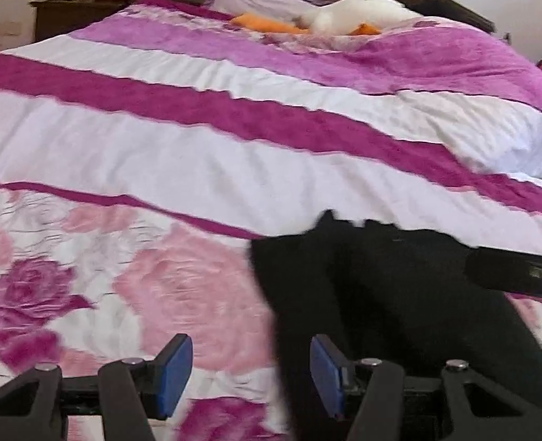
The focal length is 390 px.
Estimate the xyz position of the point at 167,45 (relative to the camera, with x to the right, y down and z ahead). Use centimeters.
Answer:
(-27.1, -47.5, 95.9)

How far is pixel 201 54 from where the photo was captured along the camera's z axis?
0.93 meters

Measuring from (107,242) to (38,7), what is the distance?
1840mm

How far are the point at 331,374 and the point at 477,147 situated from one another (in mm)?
795

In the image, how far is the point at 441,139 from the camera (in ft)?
2.42

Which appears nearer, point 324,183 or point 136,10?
point 324,183

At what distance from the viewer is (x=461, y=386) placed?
0.264 ft

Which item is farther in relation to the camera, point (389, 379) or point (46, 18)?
point (46, 18)

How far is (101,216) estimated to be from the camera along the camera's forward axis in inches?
11.74

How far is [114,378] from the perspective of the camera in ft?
0.28

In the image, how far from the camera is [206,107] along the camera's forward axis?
1.917 feet

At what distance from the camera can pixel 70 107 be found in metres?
0.47

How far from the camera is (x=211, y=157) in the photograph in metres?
0.43

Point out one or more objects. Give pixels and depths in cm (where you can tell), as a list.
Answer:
- black garment (400,311)
- white plush toy (357,13): 134.1 cm

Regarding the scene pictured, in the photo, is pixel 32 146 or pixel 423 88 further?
pixel 423 88

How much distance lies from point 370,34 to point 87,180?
1187 millimetres

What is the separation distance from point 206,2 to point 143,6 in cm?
37.3

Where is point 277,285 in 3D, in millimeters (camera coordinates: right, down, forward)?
(5, 48, 284)
